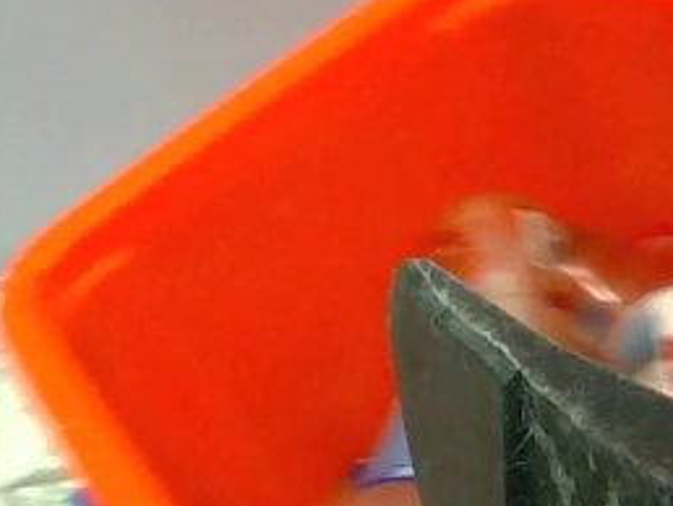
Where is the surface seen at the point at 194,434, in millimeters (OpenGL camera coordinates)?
(-66, -82, -472)

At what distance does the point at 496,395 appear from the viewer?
10.3 centimetres

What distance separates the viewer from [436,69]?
0.48m

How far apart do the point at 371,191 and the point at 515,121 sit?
8.2cm

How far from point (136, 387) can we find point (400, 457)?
11.4 centimetres

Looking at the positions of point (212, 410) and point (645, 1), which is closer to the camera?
point (645, 1)

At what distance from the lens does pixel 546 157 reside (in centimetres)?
52.7

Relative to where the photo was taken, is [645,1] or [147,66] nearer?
[645,1]

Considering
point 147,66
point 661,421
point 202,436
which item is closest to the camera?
point 661,421

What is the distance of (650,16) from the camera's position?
0.43 meters

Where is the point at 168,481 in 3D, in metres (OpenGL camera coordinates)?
(-0.073, -0.097, -0.444)

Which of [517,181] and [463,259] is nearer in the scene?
[463,259]

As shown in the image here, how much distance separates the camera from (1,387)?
36.60 inches

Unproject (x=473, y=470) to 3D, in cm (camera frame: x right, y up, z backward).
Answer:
(1.4, -2.3, -11.3)

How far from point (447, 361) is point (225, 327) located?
0.35 meters

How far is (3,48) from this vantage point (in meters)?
0.82

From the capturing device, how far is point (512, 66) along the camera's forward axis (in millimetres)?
497

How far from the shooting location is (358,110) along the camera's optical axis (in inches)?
18.52

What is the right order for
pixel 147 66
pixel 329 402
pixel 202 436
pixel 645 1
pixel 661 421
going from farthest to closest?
pixel 147 66
pixel 329 402
pixel 202 436
pixel 645 1
pixel 661 421

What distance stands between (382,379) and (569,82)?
17.4 cm

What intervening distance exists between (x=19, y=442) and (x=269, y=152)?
1.740 ft

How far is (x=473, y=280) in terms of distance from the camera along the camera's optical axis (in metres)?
0.47

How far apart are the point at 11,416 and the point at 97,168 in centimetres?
23.5
